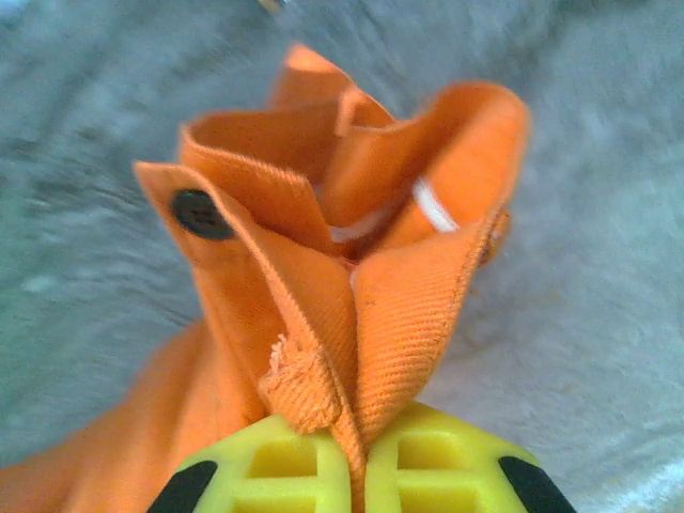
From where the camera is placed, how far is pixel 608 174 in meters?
0.23

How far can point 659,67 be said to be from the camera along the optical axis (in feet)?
0.74

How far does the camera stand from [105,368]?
12.63 inches

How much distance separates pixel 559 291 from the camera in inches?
8.89

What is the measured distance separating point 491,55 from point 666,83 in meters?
0.10

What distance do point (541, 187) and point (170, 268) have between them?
10.22 inches

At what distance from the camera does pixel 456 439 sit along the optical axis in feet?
0.22

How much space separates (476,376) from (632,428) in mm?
77

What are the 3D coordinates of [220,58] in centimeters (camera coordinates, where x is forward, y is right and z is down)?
(32.9, -10.0, -15.7)

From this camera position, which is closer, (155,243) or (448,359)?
(448,359)

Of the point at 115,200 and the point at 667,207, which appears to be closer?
the point at 667,207

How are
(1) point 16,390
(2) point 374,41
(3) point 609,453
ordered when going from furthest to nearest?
(1) point 16,390 > (2) point 374,41 > (3) point 609,453

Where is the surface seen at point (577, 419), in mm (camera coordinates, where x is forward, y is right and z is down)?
(214, 119, 84)

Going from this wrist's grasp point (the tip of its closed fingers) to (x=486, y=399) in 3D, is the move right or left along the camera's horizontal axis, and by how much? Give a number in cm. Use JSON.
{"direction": "right", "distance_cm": 7.6}

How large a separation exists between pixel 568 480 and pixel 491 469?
0.646 feet

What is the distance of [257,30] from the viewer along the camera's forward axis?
12.65 inches

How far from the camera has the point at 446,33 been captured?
27.0cm

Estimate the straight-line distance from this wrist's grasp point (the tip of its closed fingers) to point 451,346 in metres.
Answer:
0.16

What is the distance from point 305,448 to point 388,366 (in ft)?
0.06

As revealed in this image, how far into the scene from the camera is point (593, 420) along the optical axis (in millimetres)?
212

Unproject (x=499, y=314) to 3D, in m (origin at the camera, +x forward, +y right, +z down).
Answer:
(0.234, 0.085, 0.032)

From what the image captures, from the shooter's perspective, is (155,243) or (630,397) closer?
(630,397)

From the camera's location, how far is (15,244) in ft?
1.24

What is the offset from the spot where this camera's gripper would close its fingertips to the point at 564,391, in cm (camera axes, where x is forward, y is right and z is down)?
(12.5, 11.3, 3.5)

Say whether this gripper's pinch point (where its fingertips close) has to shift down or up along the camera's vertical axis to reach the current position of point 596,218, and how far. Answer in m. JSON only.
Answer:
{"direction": "up", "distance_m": 0.056}

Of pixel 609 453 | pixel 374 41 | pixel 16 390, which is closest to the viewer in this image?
pixel 609 453

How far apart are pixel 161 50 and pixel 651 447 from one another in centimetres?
43.3
